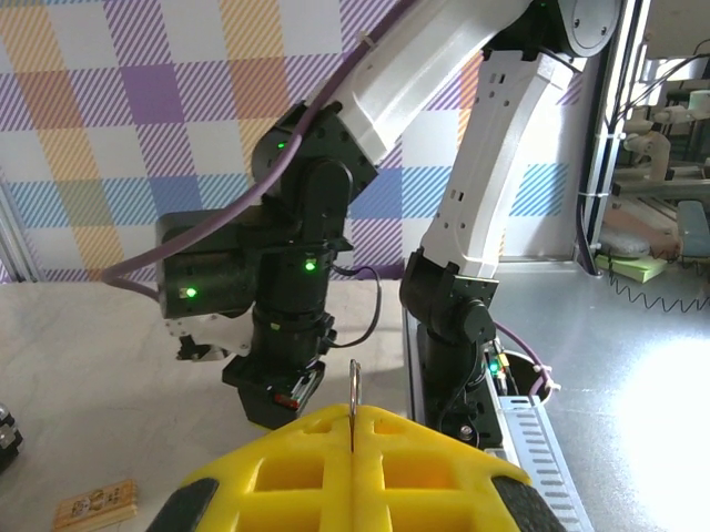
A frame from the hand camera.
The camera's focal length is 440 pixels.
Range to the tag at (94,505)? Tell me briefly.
Estimated at 35.8 cm.
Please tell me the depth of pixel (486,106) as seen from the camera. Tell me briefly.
Close to 36.2 cm.
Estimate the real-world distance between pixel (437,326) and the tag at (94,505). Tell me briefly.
~33.1 cm
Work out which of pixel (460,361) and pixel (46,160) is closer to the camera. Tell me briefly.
The nearer one is pixel (460,361).
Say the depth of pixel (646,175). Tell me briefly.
Pixel (646,175) sits about 106.0 cm away.
